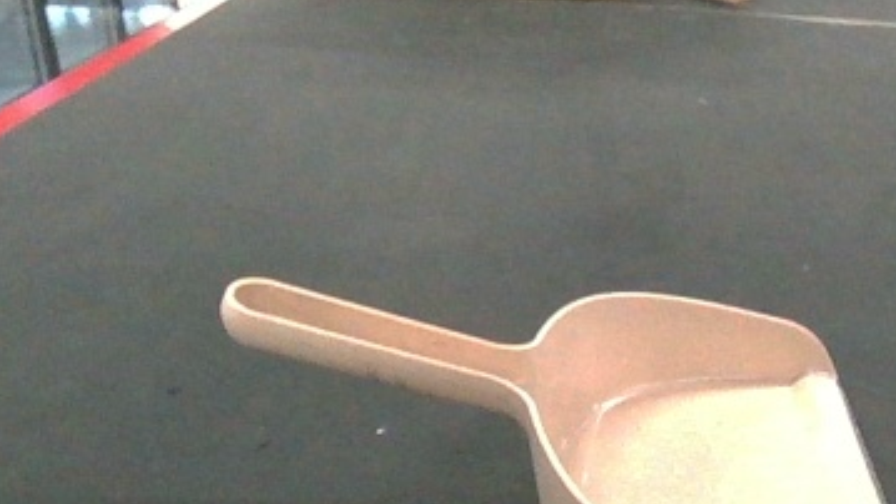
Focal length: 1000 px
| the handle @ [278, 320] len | 12.2 centimetres. |
